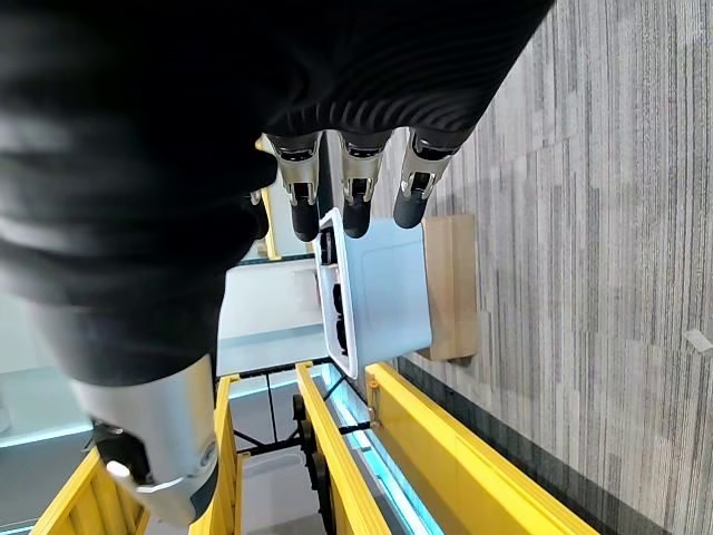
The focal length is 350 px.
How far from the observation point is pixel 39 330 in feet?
0.208

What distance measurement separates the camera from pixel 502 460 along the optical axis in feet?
2.677

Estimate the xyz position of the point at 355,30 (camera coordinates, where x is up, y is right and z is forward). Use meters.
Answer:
(0.043, 0.003, 0.060)

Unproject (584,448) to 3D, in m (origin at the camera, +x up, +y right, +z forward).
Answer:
(-0.353, 0.529, 0.766)

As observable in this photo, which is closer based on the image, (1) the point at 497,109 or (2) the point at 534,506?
(2) the point at 534,506

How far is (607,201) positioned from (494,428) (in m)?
0.710

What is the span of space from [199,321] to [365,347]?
0.876m

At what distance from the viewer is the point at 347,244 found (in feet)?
2.875

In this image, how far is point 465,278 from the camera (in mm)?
1001

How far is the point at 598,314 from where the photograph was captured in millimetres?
690

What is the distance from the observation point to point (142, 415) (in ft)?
0.247

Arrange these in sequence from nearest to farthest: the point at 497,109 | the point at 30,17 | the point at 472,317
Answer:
the point at 30,17 → the point at 497,109 → the point at 472,317

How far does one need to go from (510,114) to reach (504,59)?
34.48 inches

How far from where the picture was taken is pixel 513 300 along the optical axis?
2.931ft

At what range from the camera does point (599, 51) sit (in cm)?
60.0

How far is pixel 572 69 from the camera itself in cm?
65.3

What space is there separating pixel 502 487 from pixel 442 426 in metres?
0.257

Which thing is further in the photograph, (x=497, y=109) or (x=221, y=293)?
(x=497, y=109)

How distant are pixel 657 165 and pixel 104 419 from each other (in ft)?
2.507

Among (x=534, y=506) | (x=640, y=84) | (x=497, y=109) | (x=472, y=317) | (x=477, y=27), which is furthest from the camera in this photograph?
(x=472, y=317)

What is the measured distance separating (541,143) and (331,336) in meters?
0.837

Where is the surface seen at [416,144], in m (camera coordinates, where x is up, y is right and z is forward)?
(0.050, 0.027, 0.125)

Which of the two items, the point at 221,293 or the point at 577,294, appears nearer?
the point at 221,293
